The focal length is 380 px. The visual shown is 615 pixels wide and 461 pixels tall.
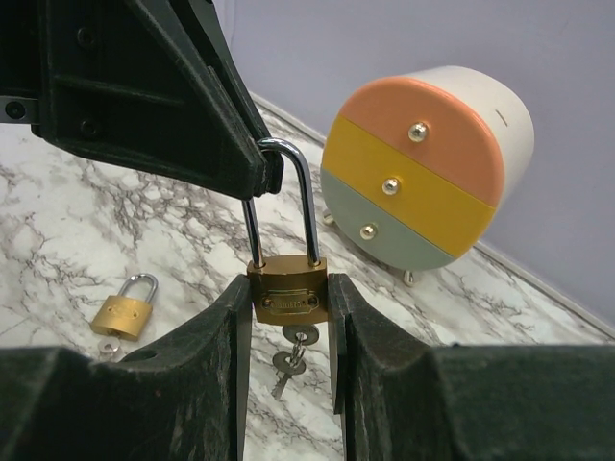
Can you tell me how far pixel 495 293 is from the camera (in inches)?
22.38

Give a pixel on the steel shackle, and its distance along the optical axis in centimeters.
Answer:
[306, 192], 13.1 centimeters

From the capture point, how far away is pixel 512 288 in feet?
1.928

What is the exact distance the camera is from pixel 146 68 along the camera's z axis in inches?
4.78

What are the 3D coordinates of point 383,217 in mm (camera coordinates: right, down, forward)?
(97, -19, 491)

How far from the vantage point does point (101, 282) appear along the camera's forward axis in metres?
0.424

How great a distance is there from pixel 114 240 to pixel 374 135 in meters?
0.346

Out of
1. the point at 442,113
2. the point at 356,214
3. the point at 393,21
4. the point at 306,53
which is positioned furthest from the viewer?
the point at 306,53

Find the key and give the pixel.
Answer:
(296, 338)

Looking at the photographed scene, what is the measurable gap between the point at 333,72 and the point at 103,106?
653 millimetres

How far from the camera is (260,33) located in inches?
31.22

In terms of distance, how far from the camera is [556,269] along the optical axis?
610 millimetres

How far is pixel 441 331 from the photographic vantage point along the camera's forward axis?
49.0 cm

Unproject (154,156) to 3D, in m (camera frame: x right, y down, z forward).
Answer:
(-0.054, -0.026, 0.131)

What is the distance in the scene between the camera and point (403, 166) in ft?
1.462

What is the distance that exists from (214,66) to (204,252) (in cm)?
39.0

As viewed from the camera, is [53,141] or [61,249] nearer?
[53,141]

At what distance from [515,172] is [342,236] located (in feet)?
0.814

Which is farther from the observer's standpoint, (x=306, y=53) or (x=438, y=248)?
(x=306, y=53)

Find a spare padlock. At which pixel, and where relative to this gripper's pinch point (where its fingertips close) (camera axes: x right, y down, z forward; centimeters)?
(125,312), offset (-18.3, 6.4, 23.8)
